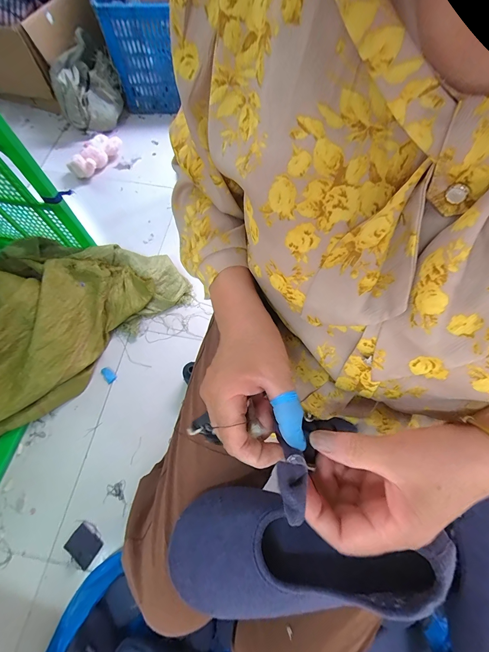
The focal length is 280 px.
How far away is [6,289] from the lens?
30.07 inches

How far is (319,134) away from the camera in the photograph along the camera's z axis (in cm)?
16.9

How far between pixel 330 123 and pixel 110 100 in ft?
4.793

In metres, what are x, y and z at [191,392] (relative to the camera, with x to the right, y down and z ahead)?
(-0.069, 0.087, 0.374)

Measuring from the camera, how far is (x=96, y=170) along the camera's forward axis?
1.160 metres

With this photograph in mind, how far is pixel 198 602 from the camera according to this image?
24.9 cm

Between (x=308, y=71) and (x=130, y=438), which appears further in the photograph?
(x=130, y=438)

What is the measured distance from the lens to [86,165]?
3.700ft

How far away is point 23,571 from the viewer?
0.675 m

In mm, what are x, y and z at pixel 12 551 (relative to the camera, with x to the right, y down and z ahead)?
(-557, 542, 684)

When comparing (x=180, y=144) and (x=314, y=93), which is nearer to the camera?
(x=314, y=93)

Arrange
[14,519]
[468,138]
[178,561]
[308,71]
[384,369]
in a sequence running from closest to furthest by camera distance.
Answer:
[468,138] → [308,71] → [384,369] → [178,561] → [14,519]

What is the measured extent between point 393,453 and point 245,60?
0.894ft

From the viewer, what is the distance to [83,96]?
118.8 centimetres

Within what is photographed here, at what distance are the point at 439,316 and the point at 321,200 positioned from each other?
99 mm

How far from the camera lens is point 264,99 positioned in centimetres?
18.2

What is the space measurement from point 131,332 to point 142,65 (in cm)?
112.4

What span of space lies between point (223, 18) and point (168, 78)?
142.8cm

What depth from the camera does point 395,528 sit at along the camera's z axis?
7.12 inches

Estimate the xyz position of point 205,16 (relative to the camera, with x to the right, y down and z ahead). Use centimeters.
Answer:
(-2.6, -20.5, 18.8)

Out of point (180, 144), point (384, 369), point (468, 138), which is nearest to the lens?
point (468, 138)

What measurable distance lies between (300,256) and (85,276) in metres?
0.852

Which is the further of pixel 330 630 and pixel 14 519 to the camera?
pixel 14 519
